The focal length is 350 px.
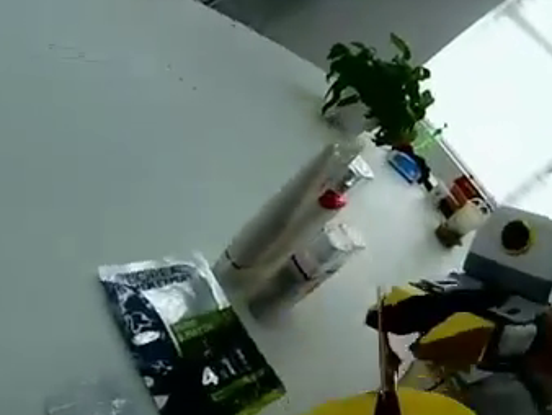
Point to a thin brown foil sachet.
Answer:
(381,332)

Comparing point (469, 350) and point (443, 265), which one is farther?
point (443, 265)

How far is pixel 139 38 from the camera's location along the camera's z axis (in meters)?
0.575

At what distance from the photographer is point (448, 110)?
2.245 meters

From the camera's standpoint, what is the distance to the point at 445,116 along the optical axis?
226.6 centimetres

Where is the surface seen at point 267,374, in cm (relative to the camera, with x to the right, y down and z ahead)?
(-1.5, 15.0, 29.0)

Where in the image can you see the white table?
(23, 120)

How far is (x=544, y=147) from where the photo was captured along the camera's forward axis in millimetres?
1833

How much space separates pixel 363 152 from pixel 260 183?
2.159 feet

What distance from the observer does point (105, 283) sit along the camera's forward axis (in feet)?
0.834

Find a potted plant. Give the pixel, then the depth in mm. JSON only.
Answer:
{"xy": [381, 87], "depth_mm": 906}

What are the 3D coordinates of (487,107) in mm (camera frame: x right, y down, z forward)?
(1467, -766, 2068)

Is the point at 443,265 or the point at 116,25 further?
the point at 443,265

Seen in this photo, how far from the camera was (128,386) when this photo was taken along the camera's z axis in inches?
8.30

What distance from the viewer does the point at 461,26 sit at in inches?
82.12

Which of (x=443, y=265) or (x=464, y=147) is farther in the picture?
(x=464, y=147)

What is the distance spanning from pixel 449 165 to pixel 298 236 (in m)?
2.276

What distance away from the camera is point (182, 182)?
40.8 centimetres

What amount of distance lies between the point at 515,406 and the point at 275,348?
25.5cm

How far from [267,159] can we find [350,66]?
1.823ft
